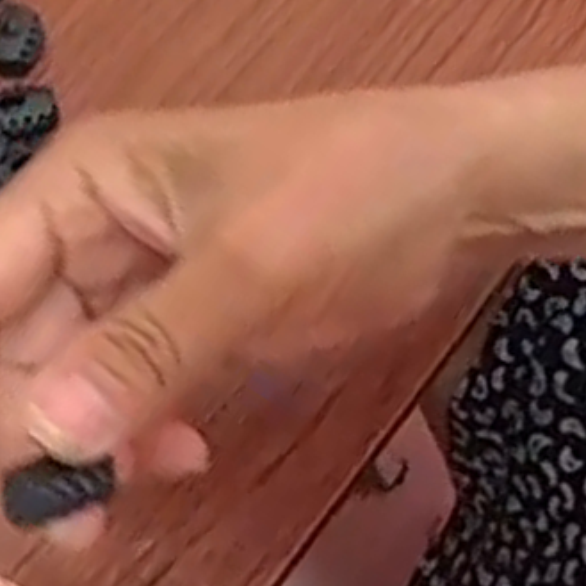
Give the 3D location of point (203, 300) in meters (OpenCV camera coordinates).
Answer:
(-0.017, 0.001, 0.260)

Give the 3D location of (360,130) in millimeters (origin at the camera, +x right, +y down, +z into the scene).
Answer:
(14, -34, 278)

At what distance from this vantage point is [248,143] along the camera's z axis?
274 mm

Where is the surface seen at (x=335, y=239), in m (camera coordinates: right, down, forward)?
(0.008, -0.011, 0.264)

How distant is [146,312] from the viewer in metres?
0.261

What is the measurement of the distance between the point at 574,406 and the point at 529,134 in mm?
263

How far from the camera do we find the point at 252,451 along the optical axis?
35.5cm

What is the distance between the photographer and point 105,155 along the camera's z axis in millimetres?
277

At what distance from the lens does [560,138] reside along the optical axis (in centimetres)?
29.9

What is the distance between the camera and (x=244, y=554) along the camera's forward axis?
0.353 meters

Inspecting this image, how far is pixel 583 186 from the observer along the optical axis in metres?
0.313

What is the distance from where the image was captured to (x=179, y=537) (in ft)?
1.148

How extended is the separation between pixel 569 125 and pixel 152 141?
0.305 ft

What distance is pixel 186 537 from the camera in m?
0.350

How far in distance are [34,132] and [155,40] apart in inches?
2.02
